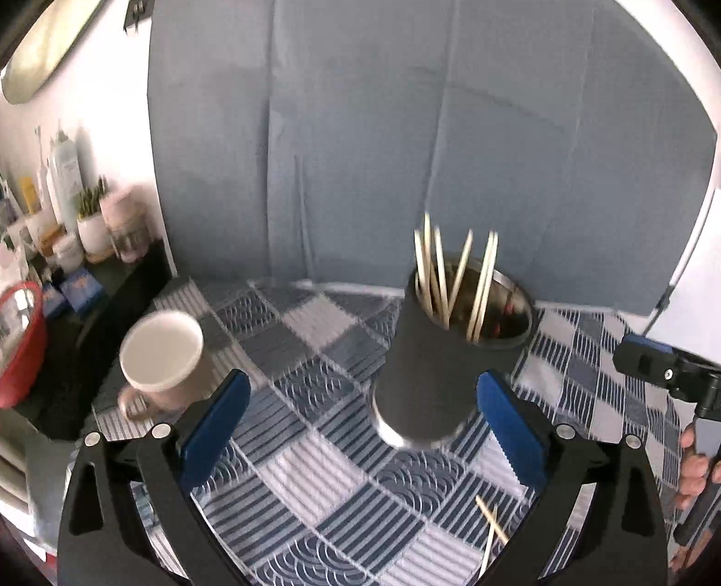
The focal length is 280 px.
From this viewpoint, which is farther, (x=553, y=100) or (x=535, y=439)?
(x=553, y=100)

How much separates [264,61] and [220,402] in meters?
0.336

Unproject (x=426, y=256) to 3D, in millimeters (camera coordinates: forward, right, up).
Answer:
(210, 50, 28)

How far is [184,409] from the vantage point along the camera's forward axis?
0.243 metres

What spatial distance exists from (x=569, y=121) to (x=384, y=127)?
0.259 metres

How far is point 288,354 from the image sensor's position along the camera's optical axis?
0.328 meters

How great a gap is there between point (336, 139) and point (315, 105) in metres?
0.050

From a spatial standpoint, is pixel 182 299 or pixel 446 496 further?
pixel 182 299

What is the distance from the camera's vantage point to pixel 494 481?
0.223m

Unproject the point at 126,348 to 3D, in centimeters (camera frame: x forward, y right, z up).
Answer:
(21.3, -24.1, -5.7)

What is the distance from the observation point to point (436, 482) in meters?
0.225

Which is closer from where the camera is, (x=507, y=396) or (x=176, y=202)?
(x=507, y=396)

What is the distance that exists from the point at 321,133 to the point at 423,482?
1.272 feet

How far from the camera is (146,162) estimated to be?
28.9cm

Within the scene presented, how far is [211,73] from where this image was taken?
0.226 m

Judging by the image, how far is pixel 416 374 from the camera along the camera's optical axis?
203 millimetres

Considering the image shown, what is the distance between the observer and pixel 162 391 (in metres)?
0.196
